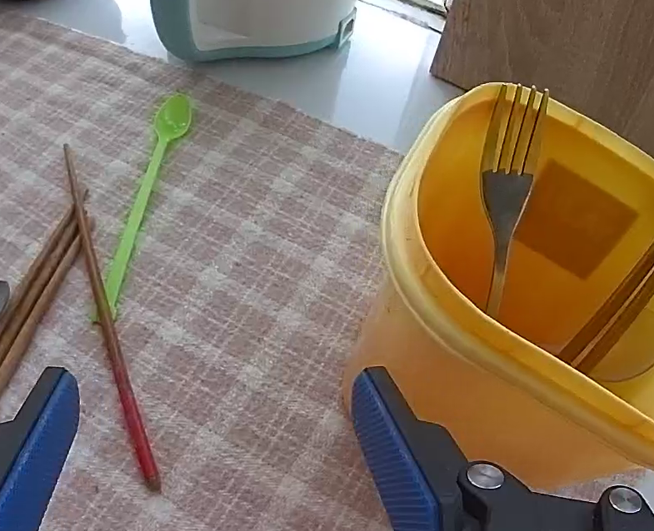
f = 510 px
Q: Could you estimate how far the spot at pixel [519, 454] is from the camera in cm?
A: 16.4 centimeters
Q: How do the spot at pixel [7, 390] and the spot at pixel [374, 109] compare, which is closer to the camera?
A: The spot at pixel [7, 390]
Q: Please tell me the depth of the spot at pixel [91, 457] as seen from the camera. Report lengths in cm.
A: 21.1 centimeters
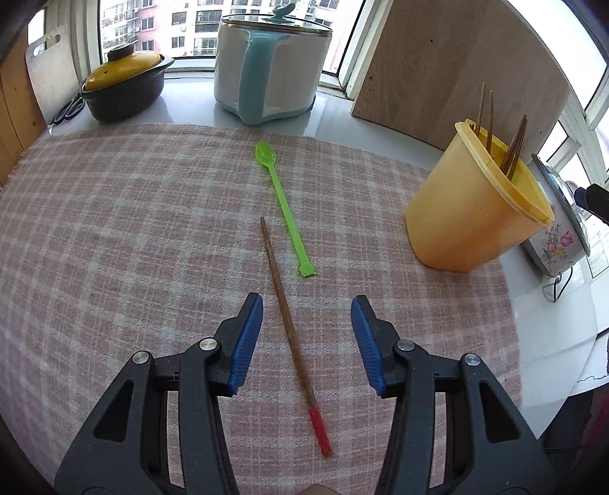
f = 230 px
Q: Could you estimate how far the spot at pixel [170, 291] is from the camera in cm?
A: 16.8 centimeters
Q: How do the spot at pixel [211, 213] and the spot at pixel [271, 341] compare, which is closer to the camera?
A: The spot at pixel [271, 341]
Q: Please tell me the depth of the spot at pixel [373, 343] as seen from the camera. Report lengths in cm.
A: 8.0 centimeters
